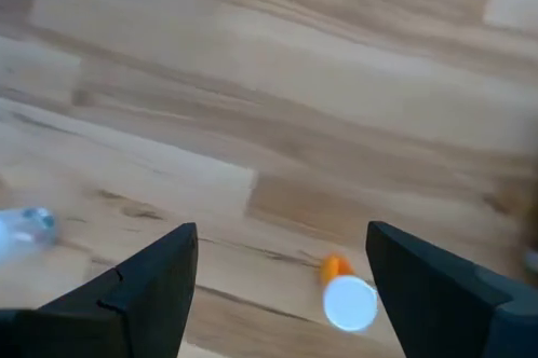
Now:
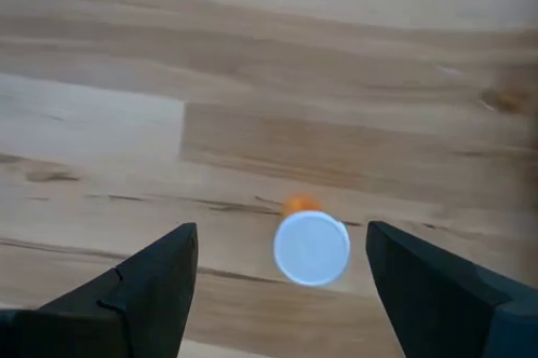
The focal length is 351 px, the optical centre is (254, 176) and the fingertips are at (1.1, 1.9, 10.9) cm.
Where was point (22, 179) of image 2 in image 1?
[119, 213]
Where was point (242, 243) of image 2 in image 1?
[287, 287]
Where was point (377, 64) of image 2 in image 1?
[404, 163]
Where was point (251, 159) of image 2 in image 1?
[300, 222]
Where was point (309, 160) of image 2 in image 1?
[346, 229]
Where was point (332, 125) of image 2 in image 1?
[365, 205]
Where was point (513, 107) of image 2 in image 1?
[507, 211]
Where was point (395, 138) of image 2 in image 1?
[414, 222]
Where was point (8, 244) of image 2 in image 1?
[99, 262]
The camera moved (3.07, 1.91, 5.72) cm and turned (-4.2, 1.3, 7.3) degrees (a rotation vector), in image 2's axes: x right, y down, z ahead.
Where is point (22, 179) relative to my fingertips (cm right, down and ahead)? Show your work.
In image 1: (119, 213)
Lens distortion: small
Corrected for the turn = (119, 213) rotated by (4.2, -1.3, -7.3) degrees = (115, 205)
Disparity in x = 115 - 22 = 93 px
Pixels from centre = 115 - 254 = -139 px
Depth = (focal length * move right - pixels from centre * move ahead) / disparity = (351 * 3.07 - (-139) * 5.72) / 93 = (1077.57 - (-795.08)) / 93 = 1872.65 / 93 = 20.1 cm
Right of the camera ~ -13.4 cm
Down from the camera ~ 0.2 cm
Offset = (right, down, depth) - fingertips = (-13.4, 0.2, 20.1) - (1.1, 1.9, 10.9) = (-14.5, -1.7, 9.2) cm
Would closing now pinch that exact spot? no
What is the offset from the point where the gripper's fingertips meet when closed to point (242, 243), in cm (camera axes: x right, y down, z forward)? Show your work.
In image 1: (287, 287)
Lens distortion: small
Corrected for the turn = (287, 287) rotated by (4.2, -1.3, -7.3) degrees = (290, 255)
Disparity in x = 290 - 242 = 48 px
Pixels from centre = 290 - 254 = 36 px
Depth = (focal length * move right - pixels from centre * move ahead) / disparity = (351 * 3.07 - 36 * 5.72) / 48 = (1077.57 - 205.92) / 48 = 871.65 / 48 = 18.2 cm
Right of the camera = (x - centre x) * depth / focal length = (242 - 254) * 18.2 / 351 = -0.6 cm
Down from the camera = (y - centre y) * depth / focal length = (243 - 176) * 18.2 / 351 = 3.5 cm
Offset = (right, down, depth) - fingertips = (-0.6, 3.5, 18.2) - (1.1, 1.9, 10.9) = (-1.7, 1.6, 7.3) cm
Would closing now pinch that exact spot? no
